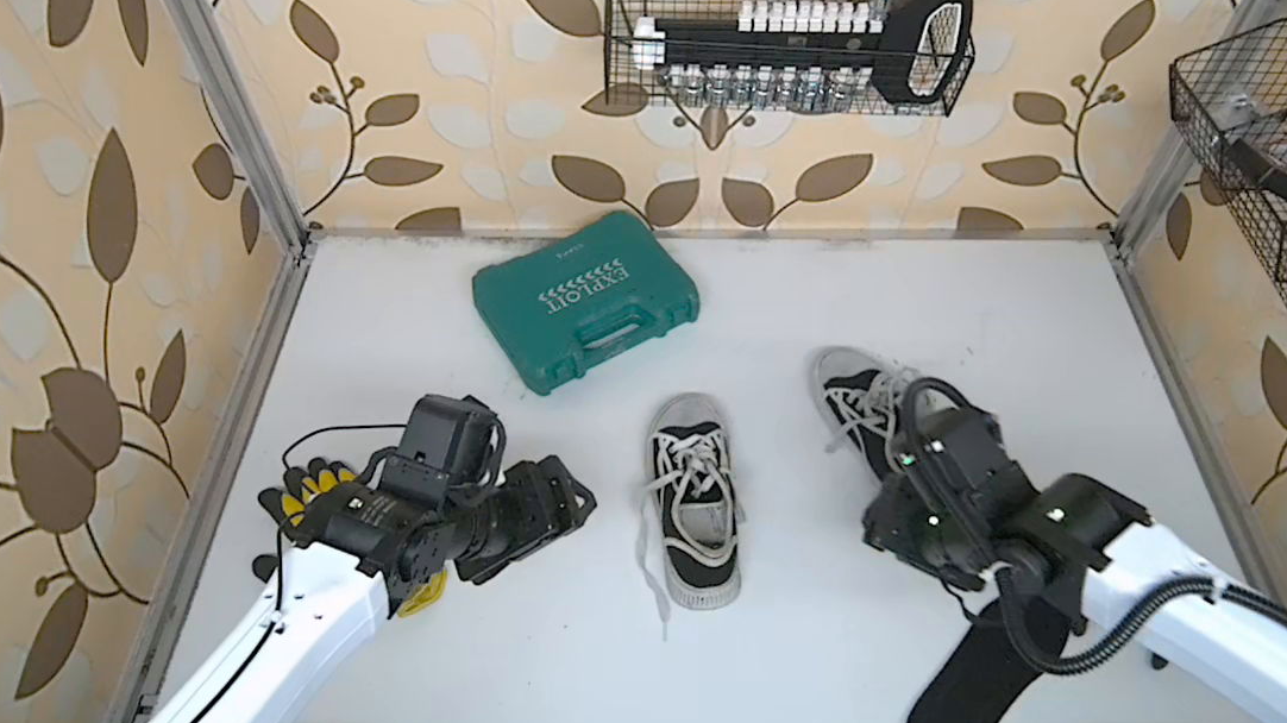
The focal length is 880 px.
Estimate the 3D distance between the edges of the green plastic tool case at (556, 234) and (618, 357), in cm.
19.3
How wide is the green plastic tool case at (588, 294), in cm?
24.6
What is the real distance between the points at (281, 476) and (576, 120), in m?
0.55
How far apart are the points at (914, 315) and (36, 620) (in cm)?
99.7
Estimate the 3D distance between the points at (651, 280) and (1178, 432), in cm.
65.5
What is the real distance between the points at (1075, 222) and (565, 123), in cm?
73.9
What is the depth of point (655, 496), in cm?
93.3
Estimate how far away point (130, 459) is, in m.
0.90
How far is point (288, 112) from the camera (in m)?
1.12
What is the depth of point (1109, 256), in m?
1.22
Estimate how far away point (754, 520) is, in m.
0.96
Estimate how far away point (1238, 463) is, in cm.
104.7
